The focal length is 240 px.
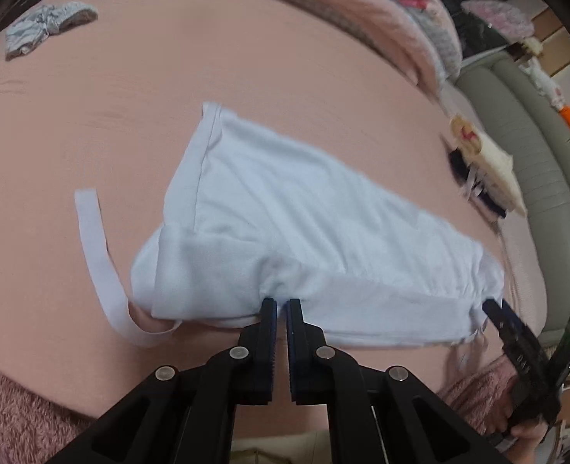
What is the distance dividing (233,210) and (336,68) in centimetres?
34.0

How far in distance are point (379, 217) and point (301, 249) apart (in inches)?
3.66

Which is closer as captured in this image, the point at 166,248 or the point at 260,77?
the point at 166,248

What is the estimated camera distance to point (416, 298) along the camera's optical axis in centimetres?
19.1

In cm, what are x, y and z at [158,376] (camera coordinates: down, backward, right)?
(4.6, -5.9, -4.0)

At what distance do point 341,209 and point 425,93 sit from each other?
0.739 m

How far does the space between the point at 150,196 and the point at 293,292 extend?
4.23 inches

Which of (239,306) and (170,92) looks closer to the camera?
(239,306)

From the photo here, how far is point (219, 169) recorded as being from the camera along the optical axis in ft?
0.500

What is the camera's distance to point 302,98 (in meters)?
0.240

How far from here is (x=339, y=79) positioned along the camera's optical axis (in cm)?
30.9

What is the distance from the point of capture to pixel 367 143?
264mm

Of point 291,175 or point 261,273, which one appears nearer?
point 261,273

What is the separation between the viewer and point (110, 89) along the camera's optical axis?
0.140m

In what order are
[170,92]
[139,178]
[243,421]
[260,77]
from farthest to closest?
[260,77], [170,92], [139,178], [243,421]

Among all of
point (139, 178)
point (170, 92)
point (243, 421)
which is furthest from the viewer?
point (170, 92)

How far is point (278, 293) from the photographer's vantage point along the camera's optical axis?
0.139 metres

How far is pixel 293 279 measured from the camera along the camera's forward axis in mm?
144

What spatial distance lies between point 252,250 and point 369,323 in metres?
0.102

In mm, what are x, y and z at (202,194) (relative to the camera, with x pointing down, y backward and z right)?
(-23, -140, -50)

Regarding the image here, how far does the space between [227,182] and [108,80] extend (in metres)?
0.165

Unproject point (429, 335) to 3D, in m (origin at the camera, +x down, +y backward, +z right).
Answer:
(0.101, -0.190, 0.144)

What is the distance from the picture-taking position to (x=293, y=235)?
0.525 feet
